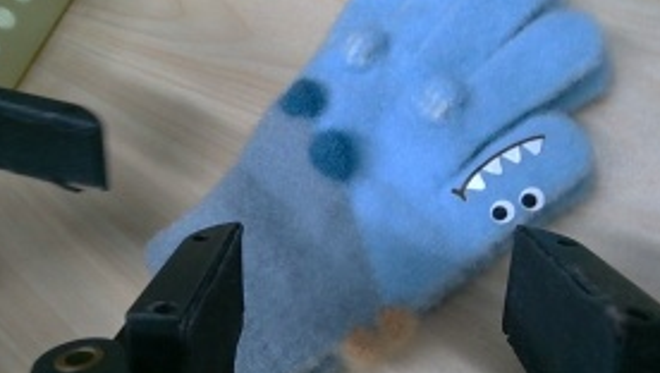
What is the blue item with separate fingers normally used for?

It is worn on a hand to keep it warm.

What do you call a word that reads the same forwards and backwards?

It is called a palindrome.

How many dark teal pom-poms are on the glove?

Two

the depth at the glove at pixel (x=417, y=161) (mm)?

Around 139 mm.

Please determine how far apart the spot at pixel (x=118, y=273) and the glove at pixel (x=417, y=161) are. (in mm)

Around 120 mm.

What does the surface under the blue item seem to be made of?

It seems to be made of light-coloured wood or a wood-look laminate.

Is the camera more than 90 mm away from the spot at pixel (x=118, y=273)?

Yes.

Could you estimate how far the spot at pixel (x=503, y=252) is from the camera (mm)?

Around 131 mm.

